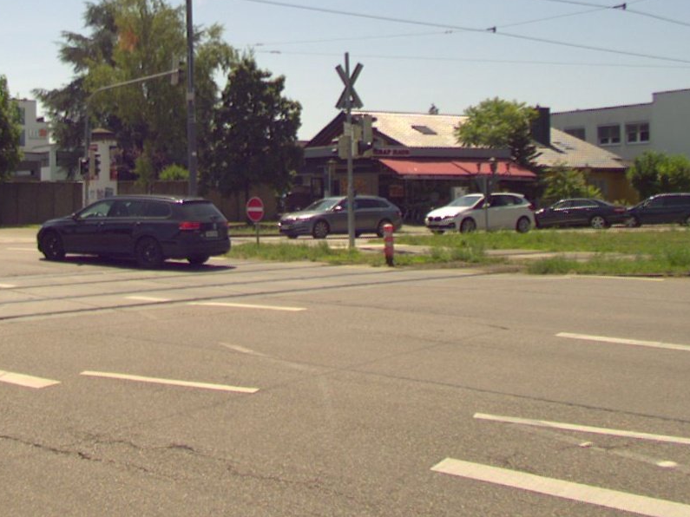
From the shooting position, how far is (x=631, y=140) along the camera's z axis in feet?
248

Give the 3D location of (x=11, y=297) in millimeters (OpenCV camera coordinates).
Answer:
(-4925, 617, 12353)

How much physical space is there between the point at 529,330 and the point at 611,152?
71.0m

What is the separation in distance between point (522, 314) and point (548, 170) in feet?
147

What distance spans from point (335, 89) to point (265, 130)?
1739 centimetres

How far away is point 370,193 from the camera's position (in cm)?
5011

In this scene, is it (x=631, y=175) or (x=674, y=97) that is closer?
(x=631, y=175)

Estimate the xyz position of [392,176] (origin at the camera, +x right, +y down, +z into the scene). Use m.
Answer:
(2.56, -4.54, 50.78)

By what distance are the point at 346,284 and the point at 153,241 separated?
444 cm

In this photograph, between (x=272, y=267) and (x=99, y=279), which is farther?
(x=272, y=267)

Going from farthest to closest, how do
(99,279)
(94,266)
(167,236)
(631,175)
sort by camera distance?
1. (631,175)
2. (94,266)
3. (167,236)
4. (99,279)

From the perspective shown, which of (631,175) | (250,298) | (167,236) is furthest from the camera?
(631,175)

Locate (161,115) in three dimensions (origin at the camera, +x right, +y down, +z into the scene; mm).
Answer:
(-9051, -6830, 42042)

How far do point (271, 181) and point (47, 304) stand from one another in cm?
3051

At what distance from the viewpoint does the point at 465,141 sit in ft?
181

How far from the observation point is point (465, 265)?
1883cm

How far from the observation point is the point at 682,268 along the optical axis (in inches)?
648

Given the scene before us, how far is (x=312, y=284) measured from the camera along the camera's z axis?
47.4 feet

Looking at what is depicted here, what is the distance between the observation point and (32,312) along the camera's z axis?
10515 millimetres

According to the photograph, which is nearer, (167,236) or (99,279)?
(99,279)

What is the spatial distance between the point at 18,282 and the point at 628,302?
9.56 meters

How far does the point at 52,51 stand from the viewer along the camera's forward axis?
231ft

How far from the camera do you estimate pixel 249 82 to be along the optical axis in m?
42.1
